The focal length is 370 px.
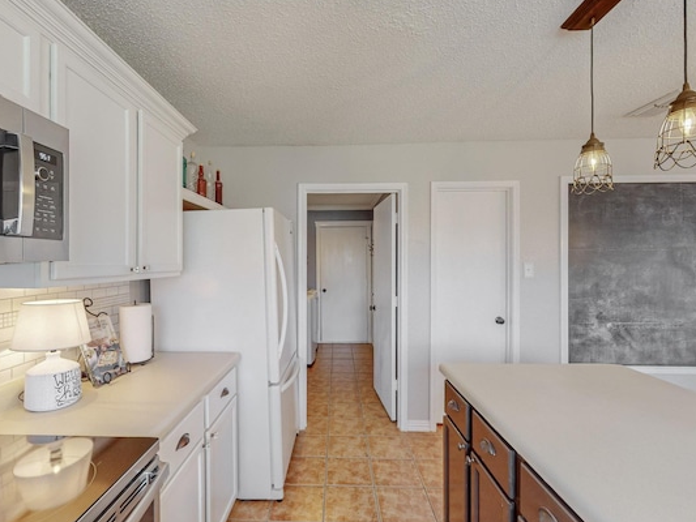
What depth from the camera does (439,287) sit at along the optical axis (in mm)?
3008

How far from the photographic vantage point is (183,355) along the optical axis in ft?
6.25

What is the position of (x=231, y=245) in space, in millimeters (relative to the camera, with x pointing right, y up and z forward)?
(-644, 81, 1974)

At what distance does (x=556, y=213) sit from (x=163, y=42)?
286 centimetres

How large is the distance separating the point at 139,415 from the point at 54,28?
122 cm

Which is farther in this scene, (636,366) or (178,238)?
(636,366)

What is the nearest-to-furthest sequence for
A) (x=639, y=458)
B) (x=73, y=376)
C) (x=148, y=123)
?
(x=639, y=458) → (x=73, y=376) → (x=148, y=123)

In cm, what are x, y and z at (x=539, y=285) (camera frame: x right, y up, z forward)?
(149, -19, 294)

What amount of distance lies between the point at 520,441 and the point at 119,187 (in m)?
1.59

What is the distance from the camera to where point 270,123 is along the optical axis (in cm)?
248

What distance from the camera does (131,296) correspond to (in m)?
2.03

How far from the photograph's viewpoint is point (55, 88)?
102cm

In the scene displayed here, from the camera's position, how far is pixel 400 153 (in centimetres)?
296

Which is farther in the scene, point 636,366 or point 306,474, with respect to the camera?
point 636,366

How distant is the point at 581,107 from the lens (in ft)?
7.74

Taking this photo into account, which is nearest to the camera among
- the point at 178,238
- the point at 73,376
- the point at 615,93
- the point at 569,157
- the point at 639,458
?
the point at 639,458

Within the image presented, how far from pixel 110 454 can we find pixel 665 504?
1.29 metres

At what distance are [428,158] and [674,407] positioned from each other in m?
2.17

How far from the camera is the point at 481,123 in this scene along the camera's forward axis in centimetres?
258

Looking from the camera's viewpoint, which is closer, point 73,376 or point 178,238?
point 73,376

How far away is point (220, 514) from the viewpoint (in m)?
1.71

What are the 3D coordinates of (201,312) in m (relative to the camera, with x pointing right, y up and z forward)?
(-0.82, -0.29, 1.98)

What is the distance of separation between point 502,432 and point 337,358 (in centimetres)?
390
